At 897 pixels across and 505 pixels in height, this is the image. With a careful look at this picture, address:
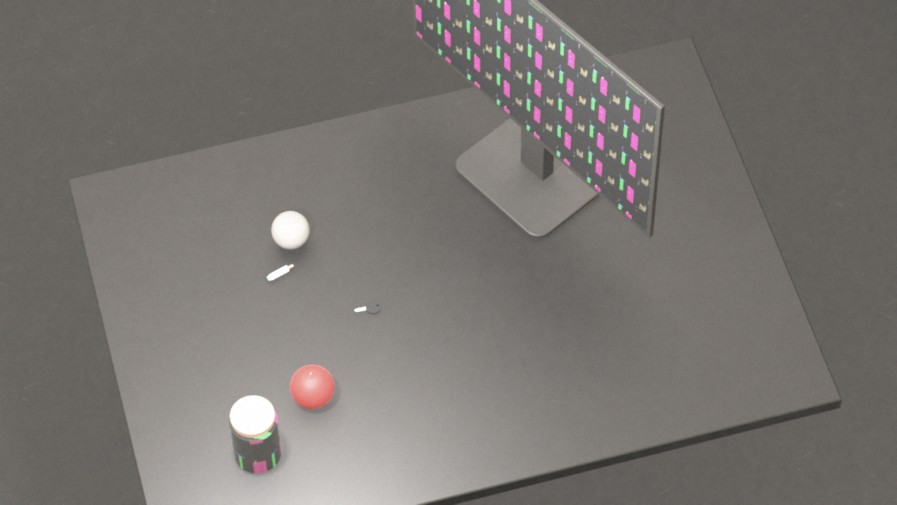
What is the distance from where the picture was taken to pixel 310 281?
4454 mm

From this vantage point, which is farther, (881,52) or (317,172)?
(881,52)

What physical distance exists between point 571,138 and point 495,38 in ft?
0.671

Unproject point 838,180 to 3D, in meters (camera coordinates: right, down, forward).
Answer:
(0.824, -0.152, 5.633)

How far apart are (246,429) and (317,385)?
172mm

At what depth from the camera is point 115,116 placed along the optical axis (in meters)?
5.750

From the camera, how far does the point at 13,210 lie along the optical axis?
5.618m

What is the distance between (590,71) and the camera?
4151 mm

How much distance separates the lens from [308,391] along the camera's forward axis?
4269mm

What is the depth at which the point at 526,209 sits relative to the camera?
177.84 inches

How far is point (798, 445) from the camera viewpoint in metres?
5.283

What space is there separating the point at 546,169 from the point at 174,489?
33.33 inches

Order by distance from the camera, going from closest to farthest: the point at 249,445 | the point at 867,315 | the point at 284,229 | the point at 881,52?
the point at 249,445
the point at 284,229
the point at 867,315
the point at 881,52

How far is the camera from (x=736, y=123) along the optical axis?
5719mm

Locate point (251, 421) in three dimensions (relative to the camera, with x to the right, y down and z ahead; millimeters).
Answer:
(-308, 264, 4158)

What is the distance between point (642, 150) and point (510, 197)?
0.416 m

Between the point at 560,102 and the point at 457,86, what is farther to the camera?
the point at 457,86
